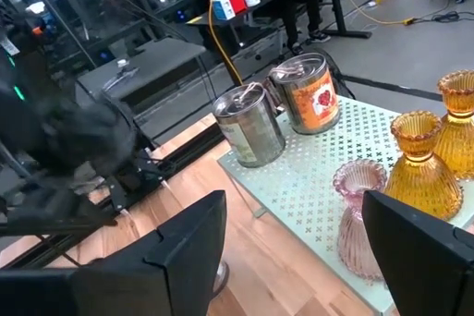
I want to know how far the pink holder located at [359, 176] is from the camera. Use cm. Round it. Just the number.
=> 23
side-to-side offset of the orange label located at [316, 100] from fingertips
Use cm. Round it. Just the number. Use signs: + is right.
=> 5
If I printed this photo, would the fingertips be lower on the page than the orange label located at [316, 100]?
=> yes
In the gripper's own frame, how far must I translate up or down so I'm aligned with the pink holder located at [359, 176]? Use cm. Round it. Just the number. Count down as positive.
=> 4
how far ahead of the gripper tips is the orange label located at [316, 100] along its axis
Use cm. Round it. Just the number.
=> 30
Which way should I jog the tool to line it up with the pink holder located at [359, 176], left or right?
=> right
